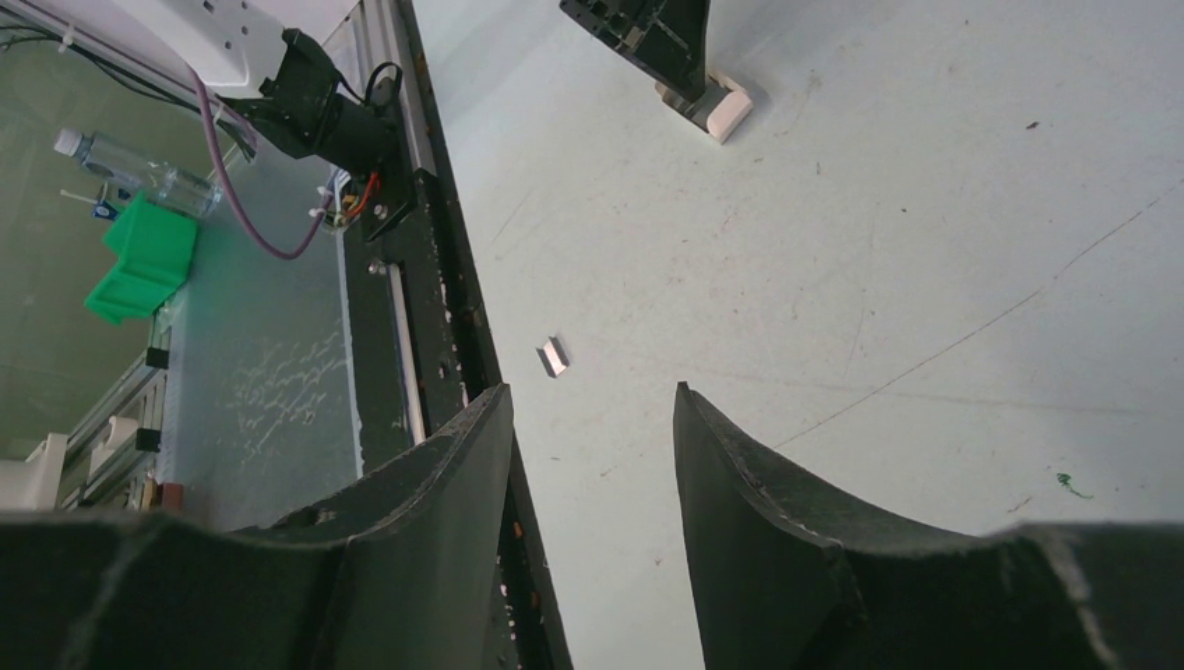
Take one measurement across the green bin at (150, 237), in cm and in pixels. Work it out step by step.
Actual size ≈ 18.7 cm
Edges: (110, 321), (169, 210)
Apparent size = √((169 − 110)² + (321 − 210)²) = 126 px
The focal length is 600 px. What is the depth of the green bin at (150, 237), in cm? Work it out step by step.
Distance = focal length × actual size ÷ apparent size = 600 × 18.7 ÷ 126 = 89.0 cm
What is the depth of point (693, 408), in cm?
12.4
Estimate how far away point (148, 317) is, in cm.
88.3
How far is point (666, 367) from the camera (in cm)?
34.6
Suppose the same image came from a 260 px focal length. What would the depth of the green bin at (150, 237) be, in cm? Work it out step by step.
Distance = focal length × actual size ÷ apparent size = 260 × 18.7 ÷ 126 = 38.6 cm
